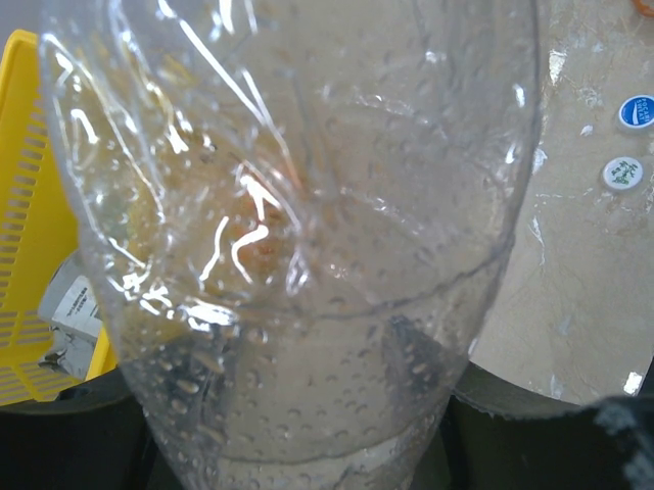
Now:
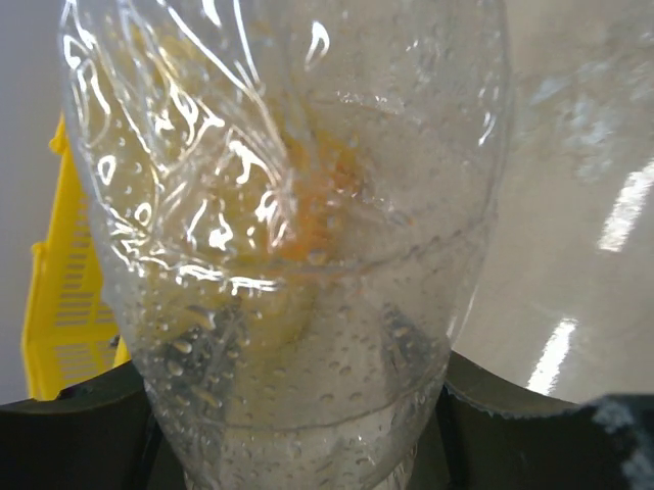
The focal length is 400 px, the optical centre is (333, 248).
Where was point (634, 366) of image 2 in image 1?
[519, 321]
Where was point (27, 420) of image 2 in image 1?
on the gripper
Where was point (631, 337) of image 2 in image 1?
[516, 300]
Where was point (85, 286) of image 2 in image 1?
[7, 305]
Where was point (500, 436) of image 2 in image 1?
on the gripper
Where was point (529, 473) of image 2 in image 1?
on the gripper
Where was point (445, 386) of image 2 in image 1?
on the gripper
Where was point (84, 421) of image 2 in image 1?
on the gripper
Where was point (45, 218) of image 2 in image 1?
out of view
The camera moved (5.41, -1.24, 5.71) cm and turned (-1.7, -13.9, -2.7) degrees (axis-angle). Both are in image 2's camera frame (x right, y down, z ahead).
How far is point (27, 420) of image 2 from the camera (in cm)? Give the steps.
In image 1: it moves with the camera, so can't triangulate
Depth by eye: about 4.3 cm
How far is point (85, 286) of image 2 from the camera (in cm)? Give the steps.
In image 1: (7, 305)
Lens distortion: small
With the camera's turn undone = (7, 305) rotated by (1.7, 13.9, 2.7) degrees = (143, 275)
Disparity in x = 143 - 85 = 58 px
Pixels from centre = 143 - 333 = -190 px
Depth = (focal length * move right - pixels from centre * move ahead) / disparity = (400 * 5.41 - (-190) * 5.71) / 58 = (2164 - (-1084.9)) / 58 = 3248.9 / 58 = 56.0 cm
